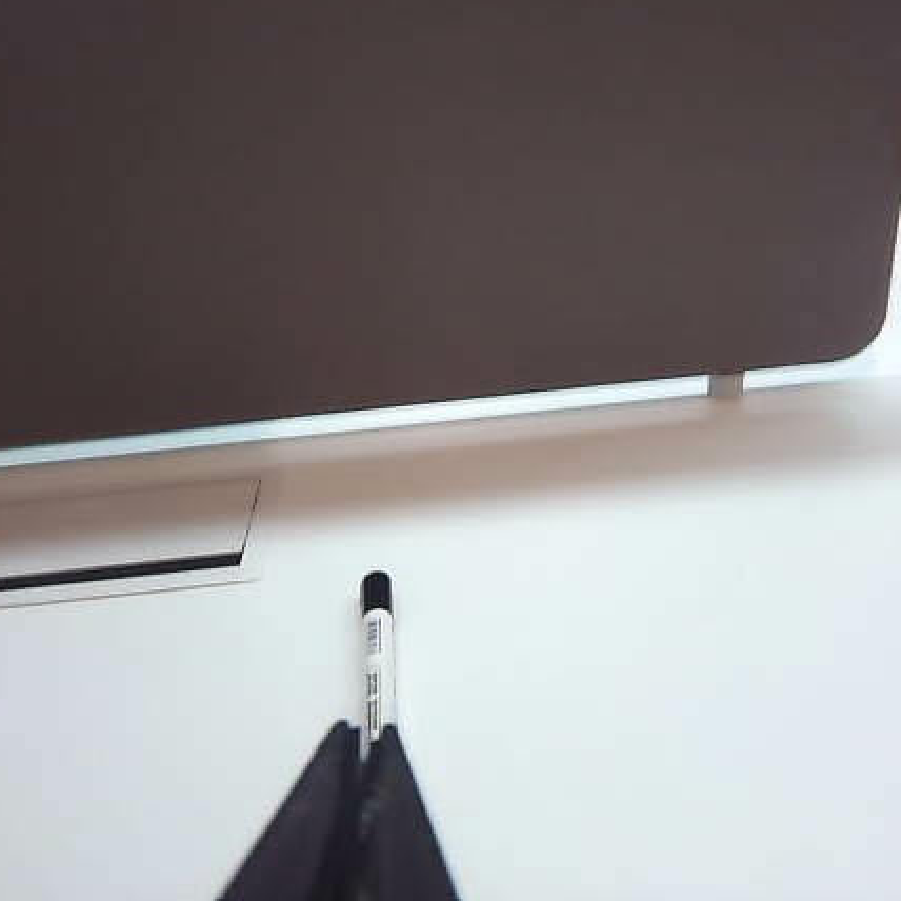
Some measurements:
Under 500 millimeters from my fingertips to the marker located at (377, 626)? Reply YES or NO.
YES
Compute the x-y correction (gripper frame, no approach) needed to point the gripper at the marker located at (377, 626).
36 millimeters left; 258 millimeters down
